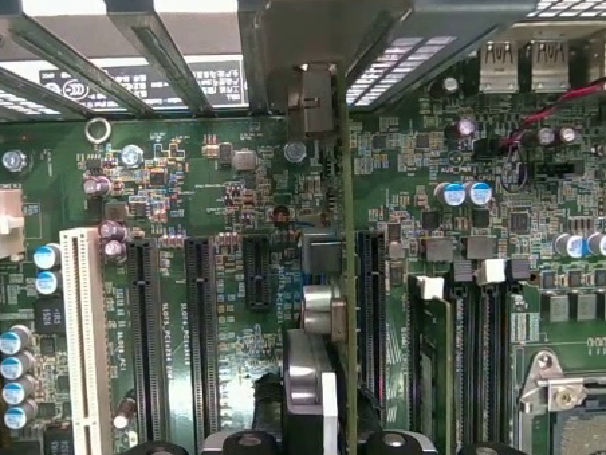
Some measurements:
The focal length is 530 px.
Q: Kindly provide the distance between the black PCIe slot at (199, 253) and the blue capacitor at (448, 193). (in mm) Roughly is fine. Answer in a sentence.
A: My estimate is 91 mm.
